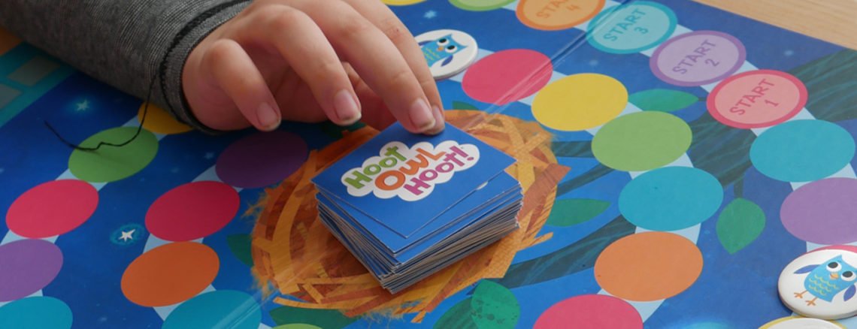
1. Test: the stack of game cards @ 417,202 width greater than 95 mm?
Nope.
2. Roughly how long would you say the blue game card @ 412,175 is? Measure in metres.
0.074 m.
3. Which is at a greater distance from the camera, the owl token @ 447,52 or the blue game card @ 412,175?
The owl token.
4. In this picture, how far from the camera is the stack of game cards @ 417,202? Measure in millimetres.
476 mm.
